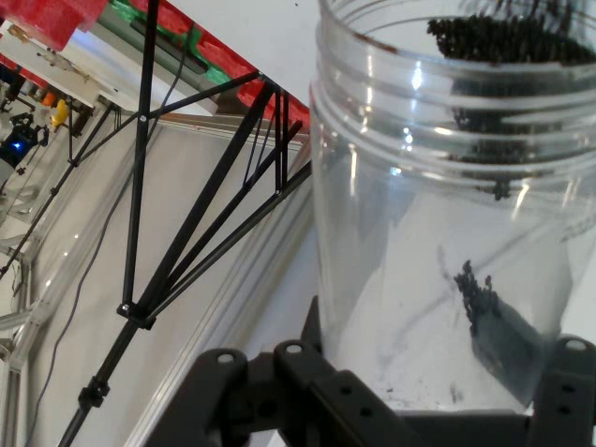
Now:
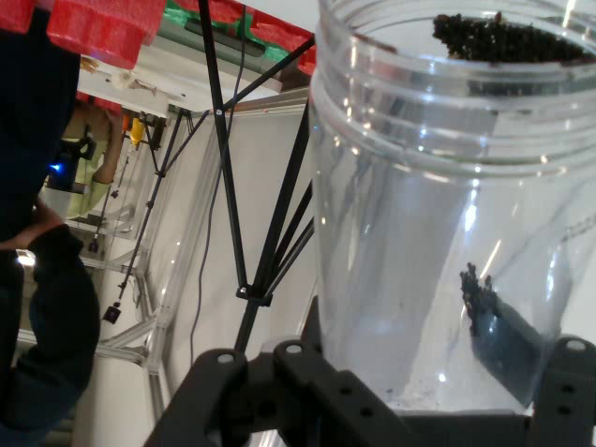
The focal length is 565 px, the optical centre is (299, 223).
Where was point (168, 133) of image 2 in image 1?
[92, 123]
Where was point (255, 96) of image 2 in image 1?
[188, 111]
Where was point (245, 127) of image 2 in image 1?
[173, 138]
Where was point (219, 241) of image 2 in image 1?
[119, 246]
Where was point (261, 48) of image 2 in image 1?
[204, 67]
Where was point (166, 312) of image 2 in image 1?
[44, 308]
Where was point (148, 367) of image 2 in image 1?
[10, 363]
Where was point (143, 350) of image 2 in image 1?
[10, 343]
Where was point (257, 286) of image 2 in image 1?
[141, 306]
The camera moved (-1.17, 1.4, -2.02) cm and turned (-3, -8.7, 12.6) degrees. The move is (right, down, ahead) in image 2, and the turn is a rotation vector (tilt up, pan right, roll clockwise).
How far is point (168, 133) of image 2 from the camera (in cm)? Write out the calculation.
Same point in image 1: (92, 123)
Lens distortion: small
Corrected for the turn = (92, 123) rotated by (3, 8.7, -12.6) degrees = (164, 134)
Shift in x = 164 − 168 = -4 px, too small to triangulate
Depth by eye ≈ 377.5 cm
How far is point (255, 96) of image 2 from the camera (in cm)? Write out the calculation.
Same point in image 1: (188, 111)
Lens distortion: small
Corrected for the turn = (188, 111) rotated by (3, 8.7, -12.6) degrees = (249, 100)
Shift in x = 249 − 255 = -6 px, too small to triangulate
Depth by eye ≈ 150.7 cm
